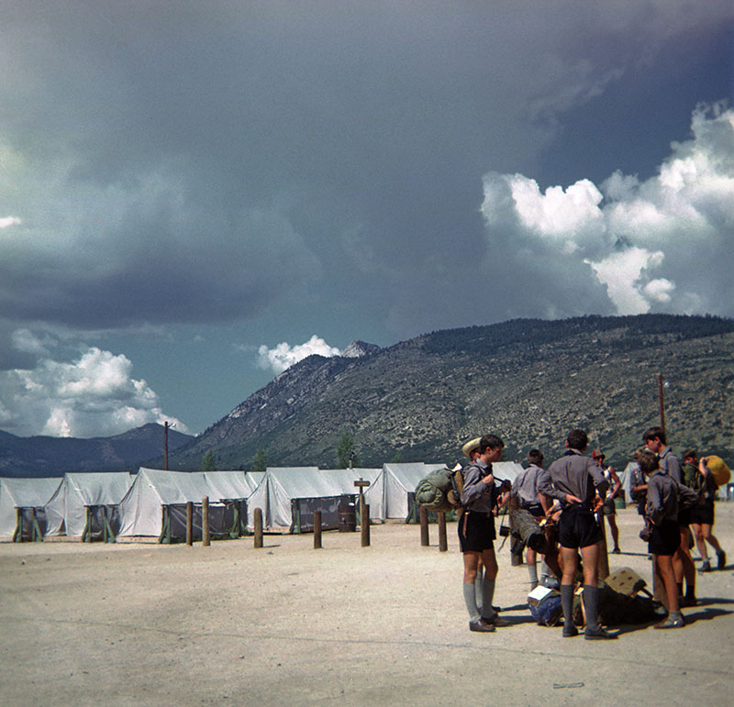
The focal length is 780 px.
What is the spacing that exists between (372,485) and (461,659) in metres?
32.0

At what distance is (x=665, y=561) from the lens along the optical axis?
785cm

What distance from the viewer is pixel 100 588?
13.9 metres

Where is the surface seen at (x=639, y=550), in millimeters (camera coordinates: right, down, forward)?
(5865, 4253, 16828)

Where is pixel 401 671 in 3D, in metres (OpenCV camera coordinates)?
(0.29, 2.73, 6.69)

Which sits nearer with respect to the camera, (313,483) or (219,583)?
(219,583)

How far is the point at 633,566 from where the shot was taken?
13.2 m

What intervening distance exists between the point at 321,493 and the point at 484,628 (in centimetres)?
2712

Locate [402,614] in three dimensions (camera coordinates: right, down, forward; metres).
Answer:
(0.44, 3.24, 9.66)

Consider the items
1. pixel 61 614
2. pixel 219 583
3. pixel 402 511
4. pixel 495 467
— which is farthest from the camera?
pixel 495 467

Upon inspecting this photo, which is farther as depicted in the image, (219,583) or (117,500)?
(117,500)

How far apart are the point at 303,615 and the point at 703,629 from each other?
475 centimetres

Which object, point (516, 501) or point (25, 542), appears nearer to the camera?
point (516, 501)

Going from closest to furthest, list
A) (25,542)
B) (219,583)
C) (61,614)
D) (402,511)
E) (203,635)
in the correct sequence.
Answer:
(203,635), (61,614), (219,583), (25,542), (402,511)

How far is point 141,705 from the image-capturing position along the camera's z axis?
19.5 ft

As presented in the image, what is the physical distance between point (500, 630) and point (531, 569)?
211cm

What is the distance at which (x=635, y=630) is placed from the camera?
797 cm

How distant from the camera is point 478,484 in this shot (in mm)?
7902

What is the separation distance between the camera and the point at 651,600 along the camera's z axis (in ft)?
28.3

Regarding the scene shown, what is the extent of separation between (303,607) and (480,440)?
406cm

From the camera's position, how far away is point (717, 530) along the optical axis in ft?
70.8

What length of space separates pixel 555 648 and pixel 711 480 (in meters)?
5.16

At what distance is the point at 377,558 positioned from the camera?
17266 mm
